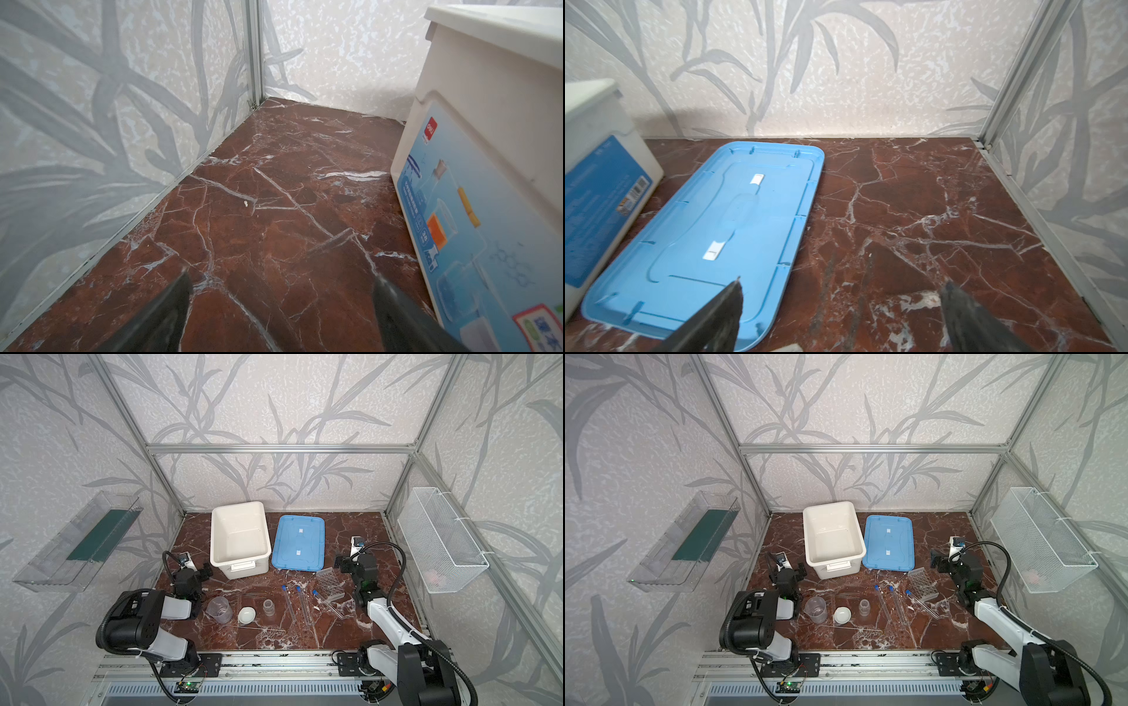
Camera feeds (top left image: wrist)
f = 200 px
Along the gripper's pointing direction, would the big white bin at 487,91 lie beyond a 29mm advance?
Yes
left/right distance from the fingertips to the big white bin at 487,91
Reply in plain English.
The sideways correction needed to align the end effector with the big white bin at 487,91 is 5.0in right.
